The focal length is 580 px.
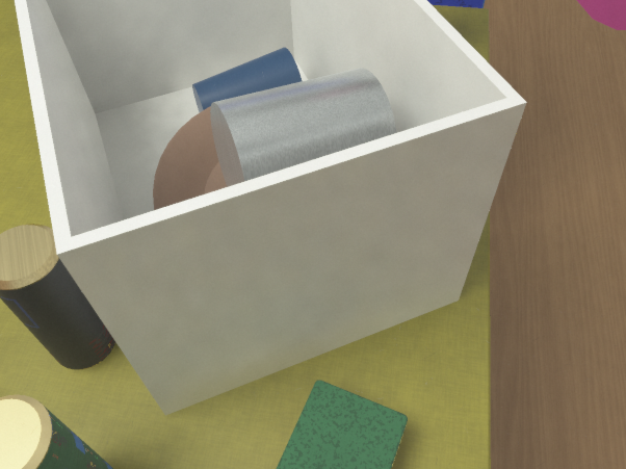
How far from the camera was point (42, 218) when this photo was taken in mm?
567

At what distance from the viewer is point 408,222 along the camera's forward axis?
1.214 feet

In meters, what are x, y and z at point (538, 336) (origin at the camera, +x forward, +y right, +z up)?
(1.310, 0.509, -0.231)

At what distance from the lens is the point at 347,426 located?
403 mm

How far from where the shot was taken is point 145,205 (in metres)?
0.570

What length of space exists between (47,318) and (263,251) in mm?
177

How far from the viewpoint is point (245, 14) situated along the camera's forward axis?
2.078 feet

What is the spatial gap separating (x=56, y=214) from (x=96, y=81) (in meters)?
0.390

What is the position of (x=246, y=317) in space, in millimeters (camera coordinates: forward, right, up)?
(382, -44, -55)

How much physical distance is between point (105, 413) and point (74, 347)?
0.058 metres

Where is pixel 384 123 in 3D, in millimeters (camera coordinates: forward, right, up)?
(397, 49, 77)

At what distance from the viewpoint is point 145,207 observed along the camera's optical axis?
568 mm

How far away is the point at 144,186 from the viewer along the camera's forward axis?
0.585m

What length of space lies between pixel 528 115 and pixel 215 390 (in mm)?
1560

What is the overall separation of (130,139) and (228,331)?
32.7 centimetres

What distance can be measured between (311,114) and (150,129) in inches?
12.26

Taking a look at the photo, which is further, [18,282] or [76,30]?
[76,30]

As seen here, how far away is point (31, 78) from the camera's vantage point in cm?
34.9

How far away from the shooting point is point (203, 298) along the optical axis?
34.5 cm

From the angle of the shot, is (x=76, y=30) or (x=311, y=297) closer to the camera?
(x=311, y=297)
